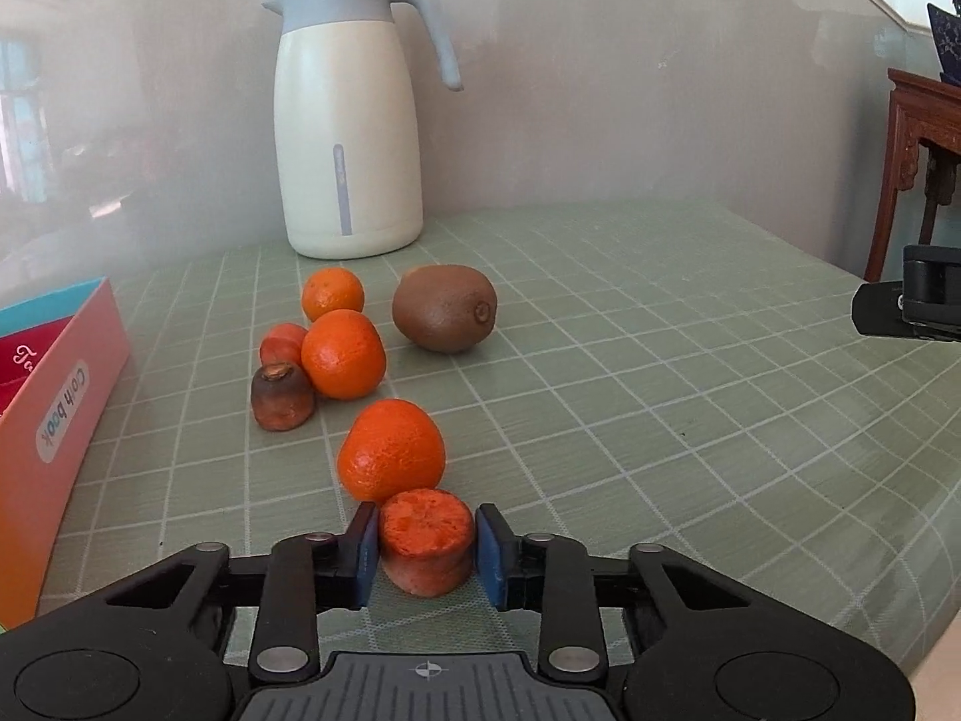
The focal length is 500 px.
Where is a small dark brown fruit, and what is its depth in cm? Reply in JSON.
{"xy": [441, 304], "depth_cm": 24.3}
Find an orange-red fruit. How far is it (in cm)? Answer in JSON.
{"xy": [394, 451], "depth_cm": 15.9}
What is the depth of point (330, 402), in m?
0.23
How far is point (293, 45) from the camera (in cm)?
31.8
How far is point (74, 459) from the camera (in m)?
0.19
